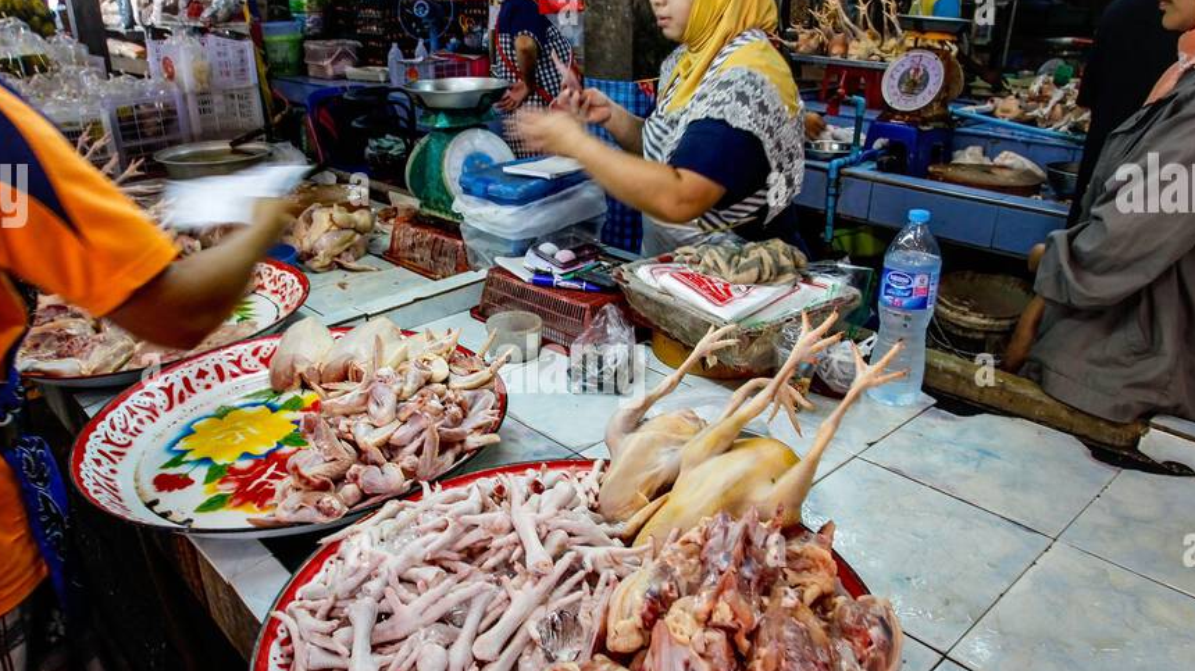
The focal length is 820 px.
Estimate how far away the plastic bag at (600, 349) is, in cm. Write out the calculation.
Opposite edges: (608, 302), (607, 395)
Physical size ≈ 29.8 cm
Size in pixels = sqrt((608 - 607)^2 + (395 - 302)^2) = 93 px
Distance from the camera = focal length * physical size / size in pixels = 820 * 29.8 / 93 = 262.8 cm
